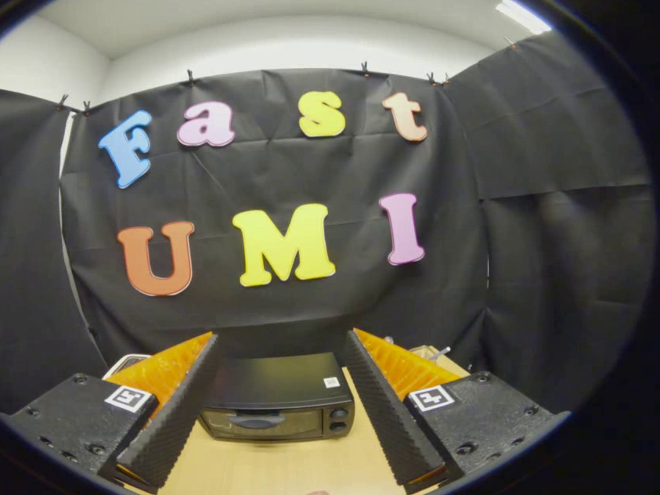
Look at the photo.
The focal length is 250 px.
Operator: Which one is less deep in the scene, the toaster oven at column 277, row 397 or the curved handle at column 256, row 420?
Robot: The curved handle
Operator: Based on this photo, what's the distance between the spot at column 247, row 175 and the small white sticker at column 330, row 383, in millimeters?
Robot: 810 millimetres
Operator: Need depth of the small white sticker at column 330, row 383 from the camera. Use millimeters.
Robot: 476 millimetres
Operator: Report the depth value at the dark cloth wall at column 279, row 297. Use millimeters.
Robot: 874 millimetres
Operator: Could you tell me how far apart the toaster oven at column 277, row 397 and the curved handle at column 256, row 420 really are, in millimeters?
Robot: 83 millimetres
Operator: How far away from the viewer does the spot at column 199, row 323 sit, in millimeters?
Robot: 783 millimetres
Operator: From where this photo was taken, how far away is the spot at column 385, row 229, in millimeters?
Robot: 968 millimetres
